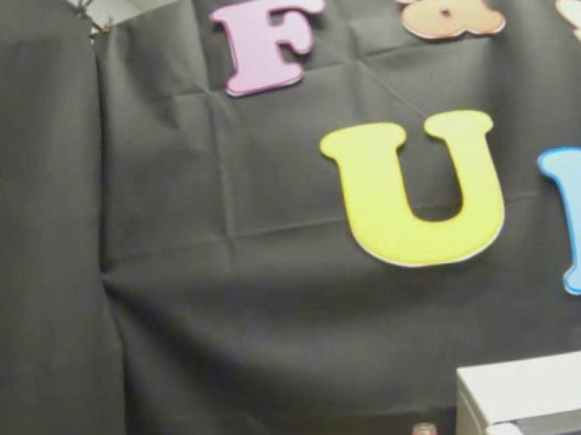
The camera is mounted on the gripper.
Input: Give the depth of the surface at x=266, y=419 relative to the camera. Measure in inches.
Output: 29.6 in
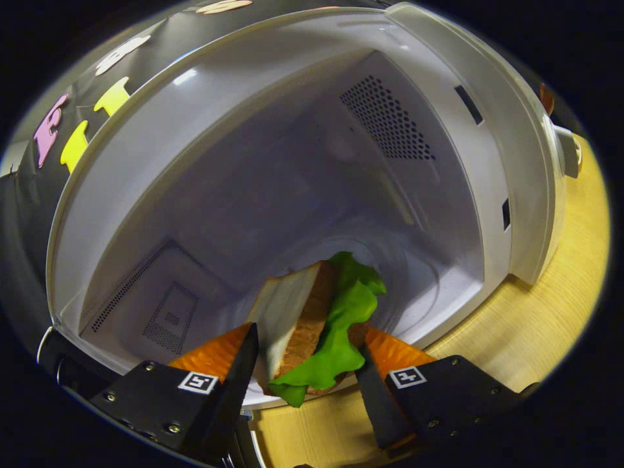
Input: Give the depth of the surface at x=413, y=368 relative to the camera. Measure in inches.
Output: 2.4 in
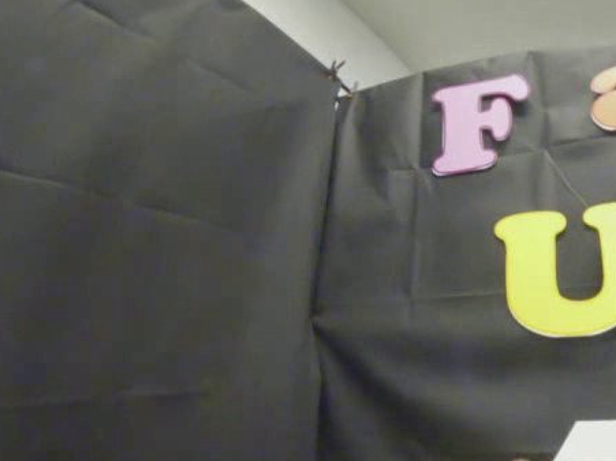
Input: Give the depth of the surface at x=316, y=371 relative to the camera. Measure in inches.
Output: 42.5 in
